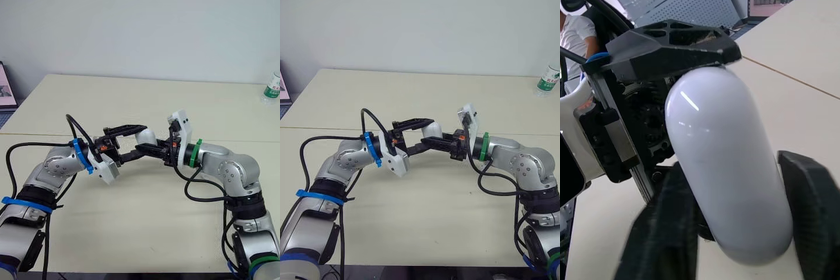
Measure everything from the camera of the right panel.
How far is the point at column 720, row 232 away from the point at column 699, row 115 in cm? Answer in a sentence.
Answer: From the point at column 720, row 232 to the point at column 699, row 115 it is 3.2 centimeters.
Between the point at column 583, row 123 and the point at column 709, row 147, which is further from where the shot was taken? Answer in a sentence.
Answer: Between the point at column 709, row 147 and the point at column 583, row 123, the object deeper in the scene is the point at column 583, row 123.
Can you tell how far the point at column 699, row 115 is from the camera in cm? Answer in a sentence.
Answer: The distance from the camera to the point at column 699, row 115 is 6.3 centimeters.
